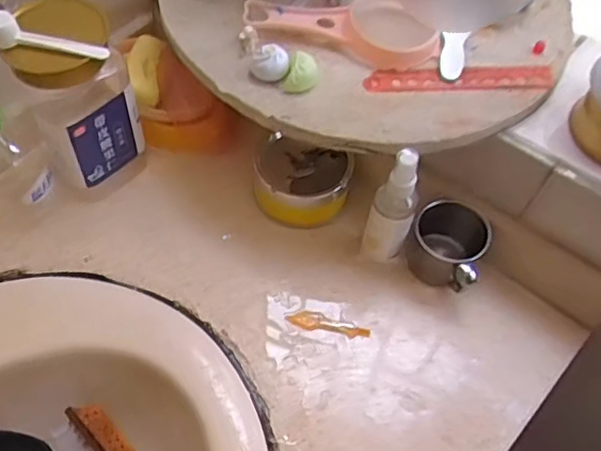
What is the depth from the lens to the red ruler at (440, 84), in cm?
52.1
